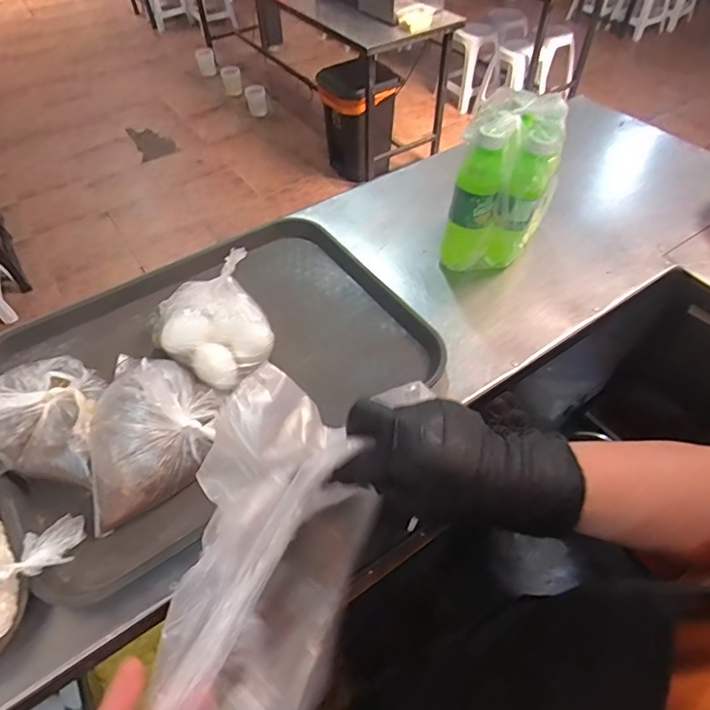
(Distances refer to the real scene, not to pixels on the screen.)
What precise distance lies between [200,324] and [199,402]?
8.9 centimetres

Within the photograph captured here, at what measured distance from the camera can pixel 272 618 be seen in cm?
35.2

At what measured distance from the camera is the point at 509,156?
1.778ft

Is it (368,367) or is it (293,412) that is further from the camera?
(368,367)

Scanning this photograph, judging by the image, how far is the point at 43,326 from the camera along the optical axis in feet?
1.835

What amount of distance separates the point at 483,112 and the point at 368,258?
0.234m

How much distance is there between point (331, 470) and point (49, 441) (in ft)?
0.985

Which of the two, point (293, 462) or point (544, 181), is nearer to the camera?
point (293, 462)

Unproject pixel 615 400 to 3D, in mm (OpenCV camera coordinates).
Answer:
(552, 97, 1020)

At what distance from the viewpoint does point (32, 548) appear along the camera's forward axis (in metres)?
0.394

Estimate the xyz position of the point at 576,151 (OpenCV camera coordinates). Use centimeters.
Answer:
(48.9, -45.0, 106.6)

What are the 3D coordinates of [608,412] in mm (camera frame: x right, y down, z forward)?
(543, 123, 1030)

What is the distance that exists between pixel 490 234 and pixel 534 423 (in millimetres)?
477

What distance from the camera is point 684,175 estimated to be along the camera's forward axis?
0.853 m

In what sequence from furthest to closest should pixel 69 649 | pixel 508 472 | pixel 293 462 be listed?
1. pixel 69 649
2. pixel 293 462
3. pixel 508 472

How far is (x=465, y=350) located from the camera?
1.835ft

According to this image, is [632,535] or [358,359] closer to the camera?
[632,535]

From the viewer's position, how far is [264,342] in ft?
1.712

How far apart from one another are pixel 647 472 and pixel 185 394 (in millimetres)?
397

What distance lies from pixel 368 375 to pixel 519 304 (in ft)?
0.716

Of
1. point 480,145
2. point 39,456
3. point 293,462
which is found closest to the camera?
point 293,462

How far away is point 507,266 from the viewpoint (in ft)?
2.121

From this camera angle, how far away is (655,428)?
1.013 m
